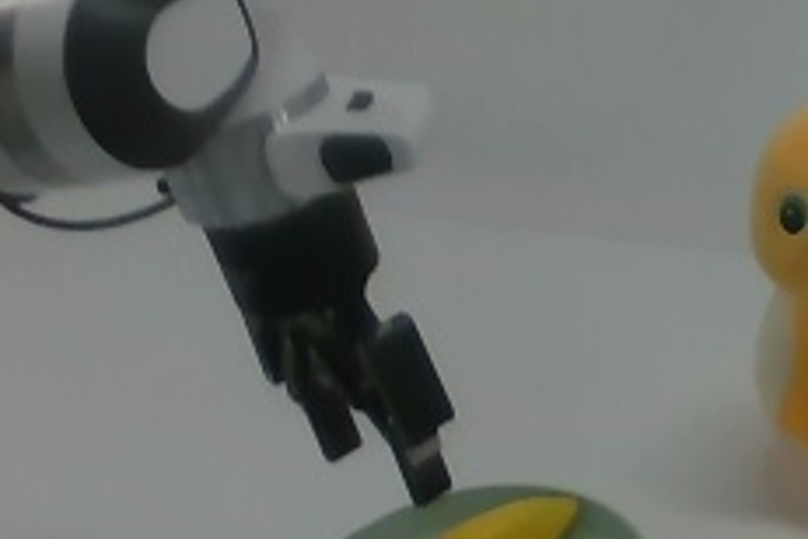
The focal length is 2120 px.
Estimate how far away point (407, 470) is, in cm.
104.0
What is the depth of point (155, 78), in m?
0.87
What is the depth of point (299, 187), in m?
0.98
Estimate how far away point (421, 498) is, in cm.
104.8
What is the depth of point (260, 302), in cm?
101.0
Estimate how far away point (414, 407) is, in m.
1.04
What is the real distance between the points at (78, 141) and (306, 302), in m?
0.17
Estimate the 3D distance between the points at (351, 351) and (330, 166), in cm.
9.6
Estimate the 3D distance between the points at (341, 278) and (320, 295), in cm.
1.3
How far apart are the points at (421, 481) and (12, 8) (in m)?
0.31
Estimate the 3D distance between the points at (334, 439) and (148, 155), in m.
0.27
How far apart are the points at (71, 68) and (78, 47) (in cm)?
0.9
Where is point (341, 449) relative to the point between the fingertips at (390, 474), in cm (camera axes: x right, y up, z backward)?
-3.0, 1.1, -3.0
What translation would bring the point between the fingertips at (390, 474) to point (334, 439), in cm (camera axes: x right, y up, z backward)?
-3.3, 1.7, -2.7
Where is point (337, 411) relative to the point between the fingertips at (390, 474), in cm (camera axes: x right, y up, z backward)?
-3.1, 3.2, -2.5
